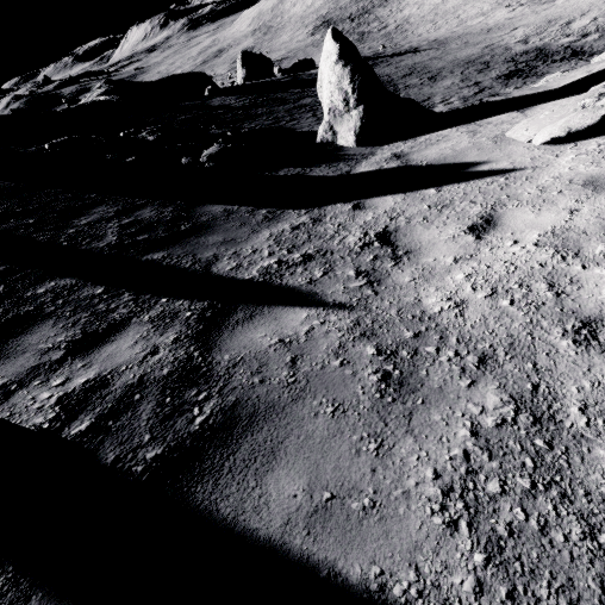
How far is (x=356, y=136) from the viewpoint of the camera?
9.81 metres

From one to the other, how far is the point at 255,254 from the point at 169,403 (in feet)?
8.59

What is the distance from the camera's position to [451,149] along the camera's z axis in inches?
276

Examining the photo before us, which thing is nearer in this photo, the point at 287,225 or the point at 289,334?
the point at 289,334

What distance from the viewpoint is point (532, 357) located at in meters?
2.56

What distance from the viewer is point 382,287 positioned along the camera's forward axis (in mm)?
3690

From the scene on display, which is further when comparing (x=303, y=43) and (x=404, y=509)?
(x=303, y=43)

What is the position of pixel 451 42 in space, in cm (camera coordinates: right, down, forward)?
(1161, -2030, 3100)

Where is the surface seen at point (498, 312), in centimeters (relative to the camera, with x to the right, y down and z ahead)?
(149, 8, 298)

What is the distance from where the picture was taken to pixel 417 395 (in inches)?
97.0

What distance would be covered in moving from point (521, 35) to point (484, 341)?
3144 centimetres

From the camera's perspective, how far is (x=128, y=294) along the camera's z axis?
4197 millimetres

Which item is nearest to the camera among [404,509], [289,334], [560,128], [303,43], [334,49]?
[404,509]

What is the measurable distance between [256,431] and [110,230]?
502 centimetres

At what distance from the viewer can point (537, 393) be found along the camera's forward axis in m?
2.35

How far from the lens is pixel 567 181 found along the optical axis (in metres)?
4.49

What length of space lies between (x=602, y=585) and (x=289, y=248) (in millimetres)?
4055

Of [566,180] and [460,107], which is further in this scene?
[460,107]

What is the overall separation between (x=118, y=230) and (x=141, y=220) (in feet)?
1.50

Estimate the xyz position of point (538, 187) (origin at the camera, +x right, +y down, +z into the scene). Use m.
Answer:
(2.77, -1.34, 4.65)

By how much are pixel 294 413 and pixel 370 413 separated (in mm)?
481

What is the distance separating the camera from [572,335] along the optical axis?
2.61 m

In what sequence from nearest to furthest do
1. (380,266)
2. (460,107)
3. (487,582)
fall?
(487,582) < (380,266) < (460,107)
